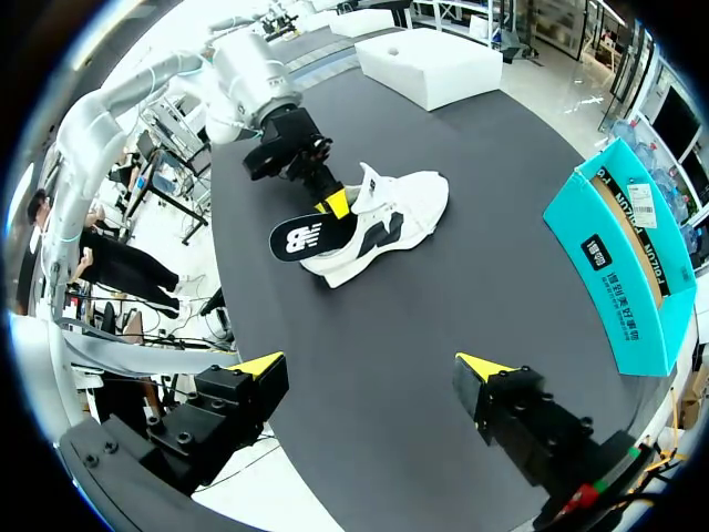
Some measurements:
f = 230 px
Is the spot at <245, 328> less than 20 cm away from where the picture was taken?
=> no
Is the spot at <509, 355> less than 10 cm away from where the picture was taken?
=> no
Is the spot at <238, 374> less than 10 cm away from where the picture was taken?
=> yes
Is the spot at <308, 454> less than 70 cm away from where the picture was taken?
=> yes
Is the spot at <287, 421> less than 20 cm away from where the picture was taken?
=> no
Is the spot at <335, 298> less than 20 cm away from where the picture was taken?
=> no
